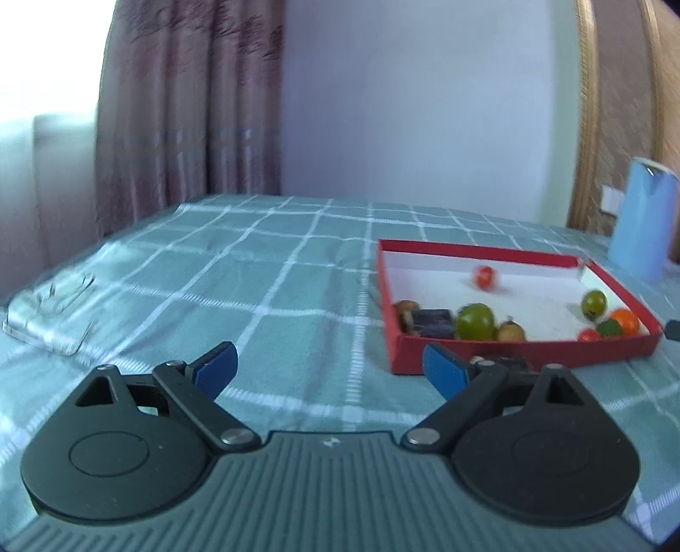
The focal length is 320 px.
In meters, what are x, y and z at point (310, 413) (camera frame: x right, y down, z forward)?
(-0.012, 0.082, 0.167)

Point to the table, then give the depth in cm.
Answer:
[264, 288], 30.2 cm

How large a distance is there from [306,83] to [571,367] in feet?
4.284

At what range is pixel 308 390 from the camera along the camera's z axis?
7.27 inches

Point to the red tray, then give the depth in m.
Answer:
(523, 353), 0.183 m

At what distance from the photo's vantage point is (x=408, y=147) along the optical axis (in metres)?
1.101

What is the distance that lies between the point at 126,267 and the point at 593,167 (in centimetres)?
124.9

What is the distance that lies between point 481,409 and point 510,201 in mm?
1166

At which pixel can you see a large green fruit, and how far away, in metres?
[476, 321], 0.217 metres

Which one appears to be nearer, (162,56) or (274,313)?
(274,313)

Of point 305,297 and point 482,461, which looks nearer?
point 482,461

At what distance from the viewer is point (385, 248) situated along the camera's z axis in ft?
1.153

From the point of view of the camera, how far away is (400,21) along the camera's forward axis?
0.916m

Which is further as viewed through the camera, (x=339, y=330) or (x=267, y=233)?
(x=267, y=233)

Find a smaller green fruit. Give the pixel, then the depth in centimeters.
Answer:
(594, 303), 24.9 centimeters

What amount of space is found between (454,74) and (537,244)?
31.49 inches

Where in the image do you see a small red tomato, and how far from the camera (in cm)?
(485, 276), 31.3 cm

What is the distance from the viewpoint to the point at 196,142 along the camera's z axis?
2.717 feet

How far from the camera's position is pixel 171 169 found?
797 millimetres

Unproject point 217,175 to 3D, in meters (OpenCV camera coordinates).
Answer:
(-0.380, -0.314, 0.978)

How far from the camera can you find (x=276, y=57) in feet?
3.631

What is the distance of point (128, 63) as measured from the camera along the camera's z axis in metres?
0.611
